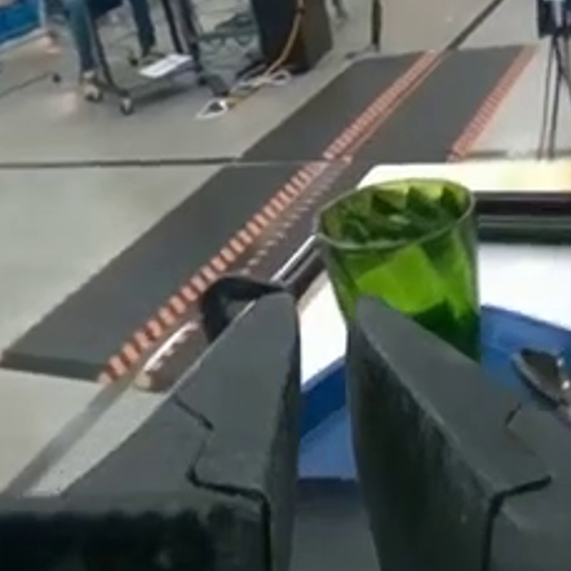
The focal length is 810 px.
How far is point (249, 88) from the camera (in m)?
4.669
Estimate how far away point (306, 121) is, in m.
3.900
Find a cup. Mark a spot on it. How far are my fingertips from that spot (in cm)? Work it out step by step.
Where the fingertips would meet: pixel (322, 329), depth ≈ 11.0 cm
Cup: pixel (416, 276), depth ≈ 46.0 cm
Forward = object depth - fingertip depth = 46.0 - 11.0 = 35.0 cm
Right of the fingertips ≈ 8.6 cm
Down from the fingertips ≈ 3.1 cm
Distance = √(forward² + right² + down²) = √(35.0² + 8.6² + 3.1²) = 36.2 cm
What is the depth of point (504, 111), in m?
3.408
